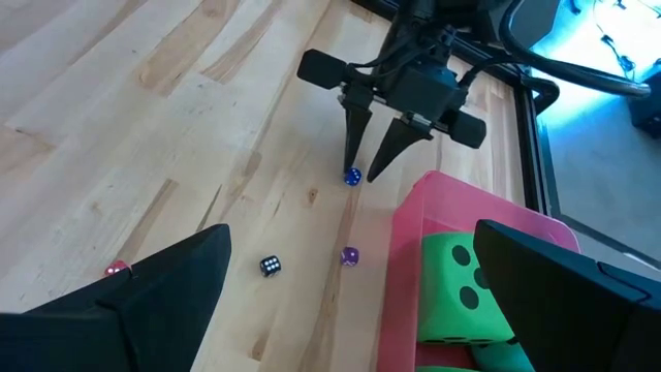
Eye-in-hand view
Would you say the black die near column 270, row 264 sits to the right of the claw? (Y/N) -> N
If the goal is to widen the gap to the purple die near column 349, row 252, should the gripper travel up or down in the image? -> up
